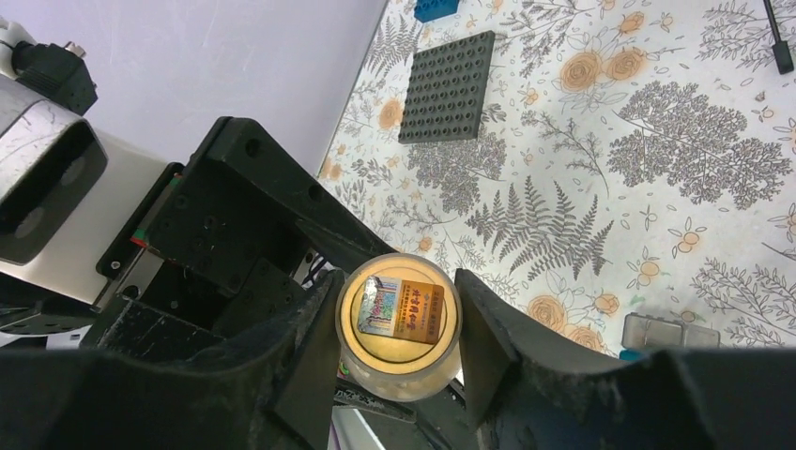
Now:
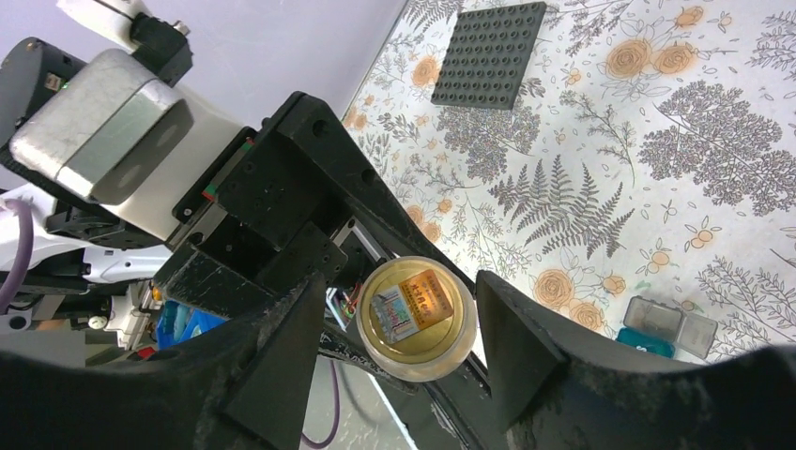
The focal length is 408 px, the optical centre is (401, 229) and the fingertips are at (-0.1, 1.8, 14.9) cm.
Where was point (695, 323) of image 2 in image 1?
[697, 336]
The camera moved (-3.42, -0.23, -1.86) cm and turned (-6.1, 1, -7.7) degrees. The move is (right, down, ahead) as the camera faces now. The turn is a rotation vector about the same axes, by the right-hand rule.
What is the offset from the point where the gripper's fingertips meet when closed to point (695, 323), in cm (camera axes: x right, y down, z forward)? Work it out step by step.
In image 1: (697, 336)
Lens distortion: small
Without the rotation = (697, 336) rotated by (6.1, -1, 7.7) degrees = (665, 326)
Disparity in x = 665 - 695 = -30 px
Pixels from centre = 665 - 401 = 264 px
Depth = (focal length × move right - pixels from centre × move ahead) / disparity = (408 × (-3.42) - 264 × (-1.86)) / (-30) = (-1395.36 - (-491.04)) / (-30) = -904.32 / (-30) = 30.1 cm
Right of the camera ≈ 22.0 cm
Down from the camera ≈ 7.1 cm
From the fingertips = (right, down, depth) - fingertips = (22.0, 7.1, 30.1) - (-0.1, 1.8, 14.9) = (22.1, 5.3, 15.2) cm
Would the fingertips close on that exact spot? no
